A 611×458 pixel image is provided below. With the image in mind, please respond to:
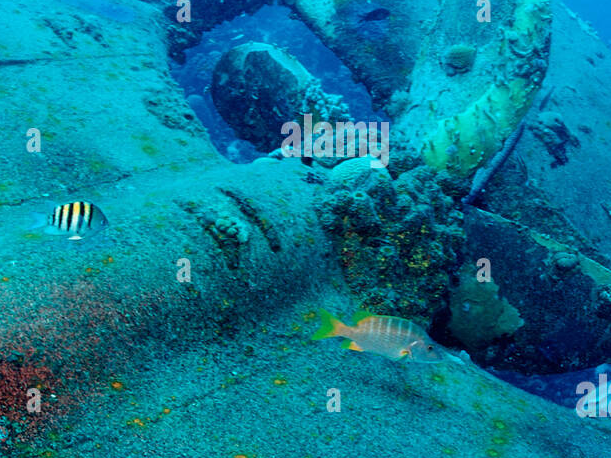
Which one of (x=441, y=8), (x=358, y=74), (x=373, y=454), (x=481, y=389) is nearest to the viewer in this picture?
(x=373, y=454)

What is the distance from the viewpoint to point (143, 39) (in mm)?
6906

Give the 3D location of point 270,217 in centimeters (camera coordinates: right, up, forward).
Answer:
(-22, 8, 408)

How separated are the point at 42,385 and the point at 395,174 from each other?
3.23 m

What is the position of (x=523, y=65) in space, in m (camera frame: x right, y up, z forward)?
(1.74, 1.30, 4.74)

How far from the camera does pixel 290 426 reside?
306cm

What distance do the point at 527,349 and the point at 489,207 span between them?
1425 millimetres

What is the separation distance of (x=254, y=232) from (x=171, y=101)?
8.65ft

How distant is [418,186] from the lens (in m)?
4.74

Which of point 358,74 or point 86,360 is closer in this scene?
point 86,360

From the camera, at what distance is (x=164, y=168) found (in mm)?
4993

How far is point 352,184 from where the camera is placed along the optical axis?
4538mm

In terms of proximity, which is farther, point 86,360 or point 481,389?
point 481,389

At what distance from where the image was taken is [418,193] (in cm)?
470

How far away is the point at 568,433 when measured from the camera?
365 centimetres

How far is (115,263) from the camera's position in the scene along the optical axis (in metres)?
3.34

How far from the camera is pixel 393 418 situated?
10.7ft

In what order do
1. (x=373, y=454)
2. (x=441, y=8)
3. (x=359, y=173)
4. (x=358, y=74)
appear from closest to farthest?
(x=373, y=454)
(x=359, y=173)
(x=441, y=8)
(x=358, y=74)

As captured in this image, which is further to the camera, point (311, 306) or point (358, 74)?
point (358, 74)

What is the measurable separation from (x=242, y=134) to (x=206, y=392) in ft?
16.7

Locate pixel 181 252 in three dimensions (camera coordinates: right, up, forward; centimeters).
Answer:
(-69, -12, 355)

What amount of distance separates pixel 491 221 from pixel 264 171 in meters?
2.04

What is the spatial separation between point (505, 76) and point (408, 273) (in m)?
1.81
